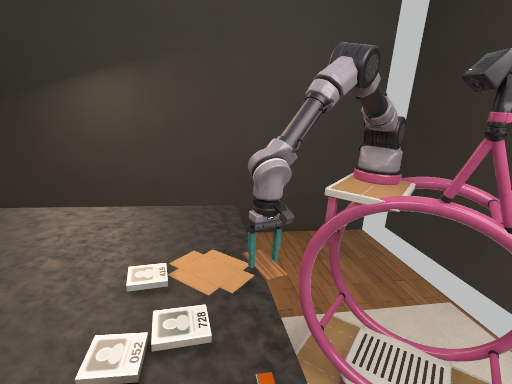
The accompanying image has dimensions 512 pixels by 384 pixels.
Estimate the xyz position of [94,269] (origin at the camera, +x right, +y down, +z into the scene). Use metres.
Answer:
(-0.538, 0.258, 1.026)

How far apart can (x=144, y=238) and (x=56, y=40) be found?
1.960 m

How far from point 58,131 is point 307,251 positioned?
2321 millimetres

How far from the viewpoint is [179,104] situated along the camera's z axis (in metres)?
2.593

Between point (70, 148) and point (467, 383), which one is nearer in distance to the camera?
point (467, 383)

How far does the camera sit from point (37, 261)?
105.1cm

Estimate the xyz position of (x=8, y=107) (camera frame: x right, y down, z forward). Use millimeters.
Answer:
(-1893, -646, 2355)

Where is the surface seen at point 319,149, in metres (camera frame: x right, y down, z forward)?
(0.612, -0.410, 2.968)

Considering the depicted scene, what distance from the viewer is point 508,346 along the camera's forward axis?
1162 millimetres

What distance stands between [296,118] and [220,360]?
1.946 ft

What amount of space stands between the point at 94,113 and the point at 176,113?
0.643 metres

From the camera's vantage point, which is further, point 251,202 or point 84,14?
point 251,202

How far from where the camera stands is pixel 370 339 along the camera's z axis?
4.577 feet

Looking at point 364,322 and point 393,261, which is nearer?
point 364,322

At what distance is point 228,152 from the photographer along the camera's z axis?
2799 millimetres

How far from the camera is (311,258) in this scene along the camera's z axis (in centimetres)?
116.4

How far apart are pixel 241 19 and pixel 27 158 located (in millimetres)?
2063

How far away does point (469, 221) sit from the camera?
85.4 cm

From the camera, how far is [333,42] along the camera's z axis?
2694mm

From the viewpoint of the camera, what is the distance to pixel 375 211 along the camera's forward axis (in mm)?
994

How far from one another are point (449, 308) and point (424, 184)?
1.373 m

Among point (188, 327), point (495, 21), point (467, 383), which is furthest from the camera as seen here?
point (495, 21)

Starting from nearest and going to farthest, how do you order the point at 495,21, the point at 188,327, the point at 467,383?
the point at 188,327 < the point at 467,383 < the point at 495,21
